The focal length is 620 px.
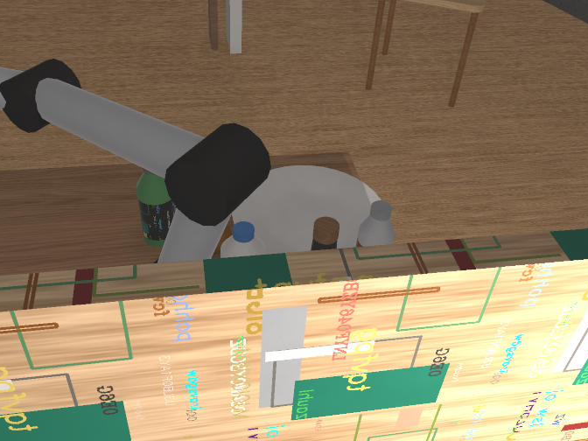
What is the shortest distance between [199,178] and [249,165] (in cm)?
5.5

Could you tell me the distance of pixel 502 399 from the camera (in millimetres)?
358

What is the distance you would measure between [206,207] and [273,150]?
1.855m

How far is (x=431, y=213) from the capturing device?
7.249ft

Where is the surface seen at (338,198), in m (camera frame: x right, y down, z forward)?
(0.079, -0.040, 1.124)

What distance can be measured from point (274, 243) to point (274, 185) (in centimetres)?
14.8

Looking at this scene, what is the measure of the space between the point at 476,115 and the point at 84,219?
210.0 centimetres

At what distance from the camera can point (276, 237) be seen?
1.038m

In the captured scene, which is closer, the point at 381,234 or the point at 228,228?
the point at 381,234

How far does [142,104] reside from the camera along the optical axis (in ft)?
8.681

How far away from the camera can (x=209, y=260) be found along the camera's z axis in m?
0.271

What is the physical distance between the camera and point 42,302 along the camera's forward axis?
24.8 centimetres

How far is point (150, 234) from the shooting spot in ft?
3.262

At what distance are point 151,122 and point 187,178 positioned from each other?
0.400ft

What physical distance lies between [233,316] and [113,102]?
55.3cm

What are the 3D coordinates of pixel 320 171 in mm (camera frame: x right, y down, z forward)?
(49, -90, 1155)

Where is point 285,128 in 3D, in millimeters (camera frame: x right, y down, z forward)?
(-35, -381, 2573)

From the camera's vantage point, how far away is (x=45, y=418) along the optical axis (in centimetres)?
29.4

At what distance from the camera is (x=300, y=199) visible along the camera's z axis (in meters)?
1.118
